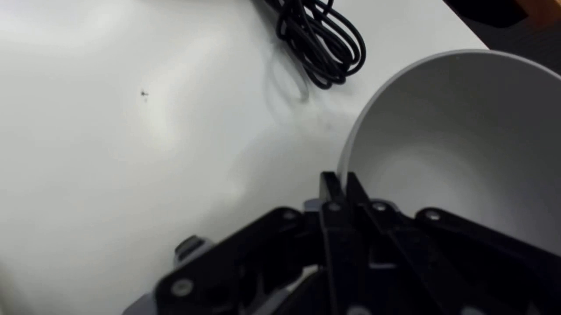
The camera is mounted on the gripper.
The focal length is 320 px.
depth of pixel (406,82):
18 centimetres
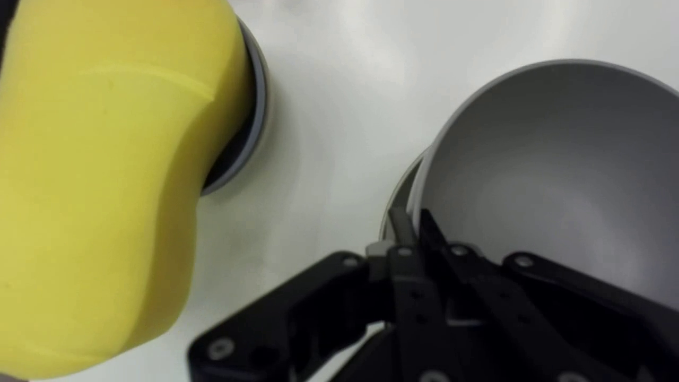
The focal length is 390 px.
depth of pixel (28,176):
19 centimetres
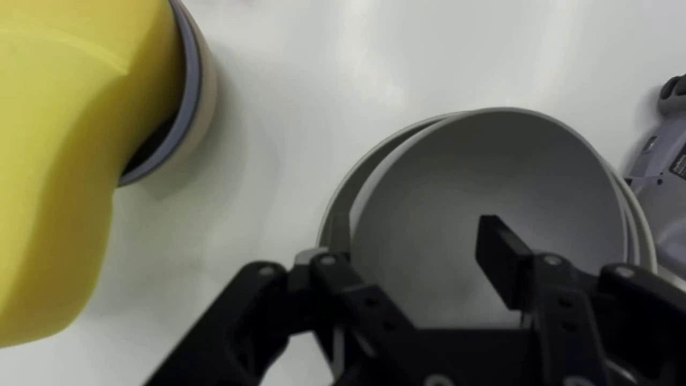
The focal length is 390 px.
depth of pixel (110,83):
20 centimetres
